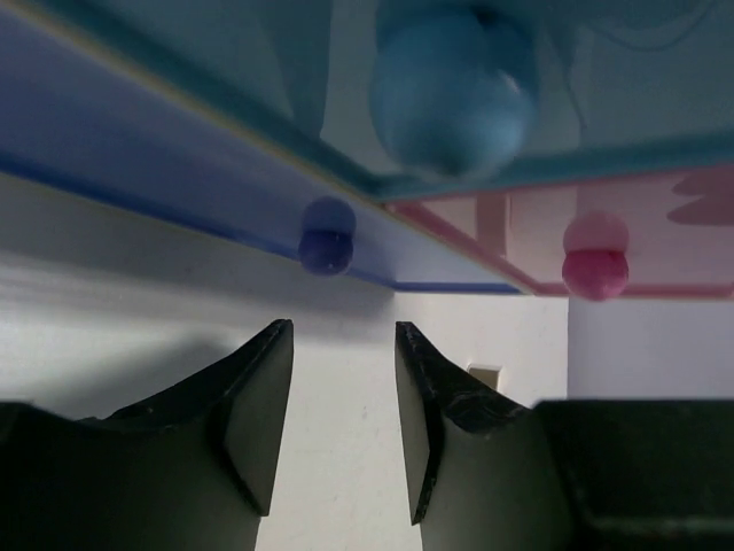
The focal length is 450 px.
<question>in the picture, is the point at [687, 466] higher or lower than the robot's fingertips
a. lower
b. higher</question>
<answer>a</answer>
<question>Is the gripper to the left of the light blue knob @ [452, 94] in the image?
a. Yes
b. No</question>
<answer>a</answer>
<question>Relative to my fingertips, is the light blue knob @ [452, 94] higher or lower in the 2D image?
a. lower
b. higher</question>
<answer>b</answer>
